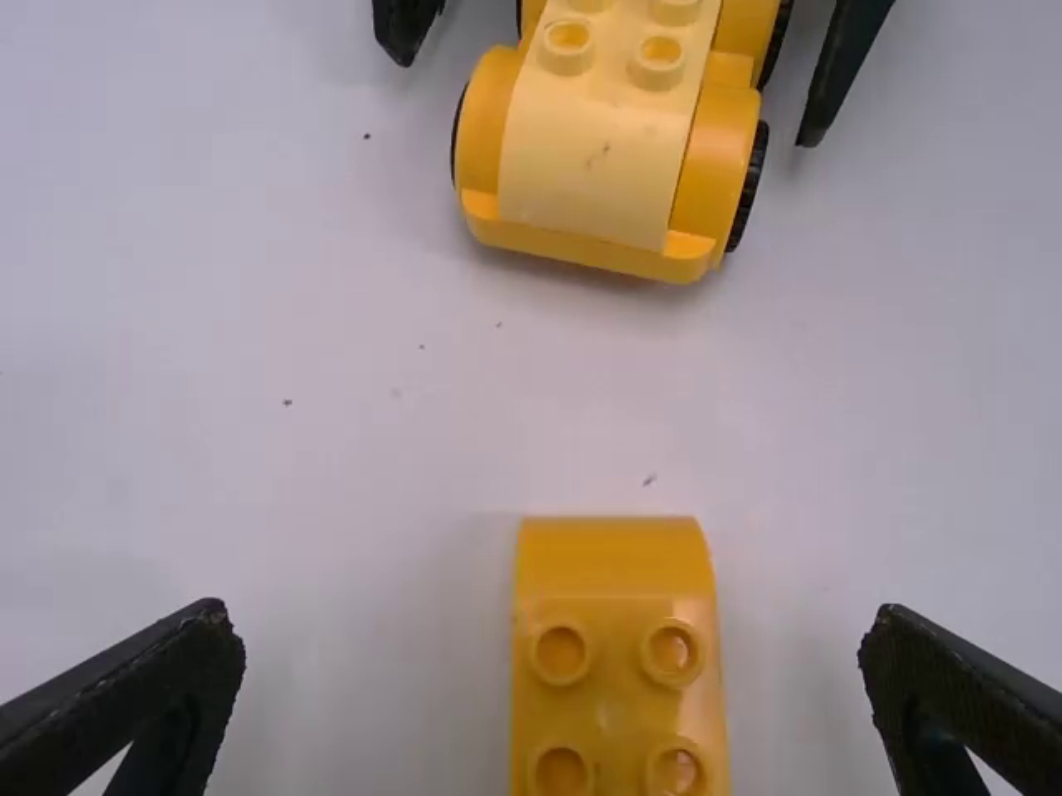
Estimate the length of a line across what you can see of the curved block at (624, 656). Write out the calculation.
True size: about 3.2 cm
Edges: (510, 656), (720, 656)
Size in pixels = 720 - 510 = 210 px
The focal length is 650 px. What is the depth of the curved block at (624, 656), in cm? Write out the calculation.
Distance from the camera = focal length * true size / size in pixels = 650 * 3.2 / 210 = 9.9 cm
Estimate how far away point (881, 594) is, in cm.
11.9
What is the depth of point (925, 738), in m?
0.082
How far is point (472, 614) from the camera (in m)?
0.120
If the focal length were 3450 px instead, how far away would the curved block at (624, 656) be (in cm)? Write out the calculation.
Distance from the camera = focal length * true size / size in pixels = 3450 * 3.2 / 210 = 52.6 cm
